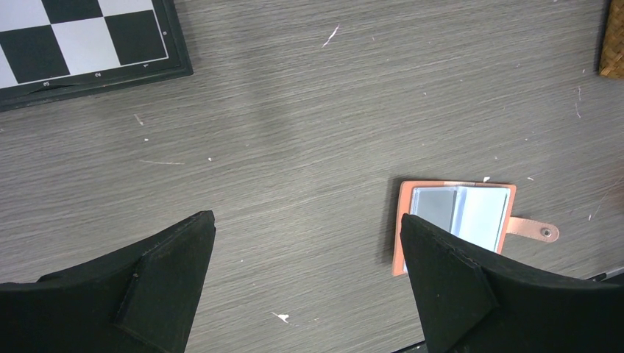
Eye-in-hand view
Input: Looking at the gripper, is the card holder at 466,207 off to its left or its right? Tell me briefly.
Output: Looks like right.
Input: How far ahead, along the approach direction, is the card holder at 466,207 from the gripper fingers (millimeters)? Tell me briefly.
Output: About 124 mm, forward only.
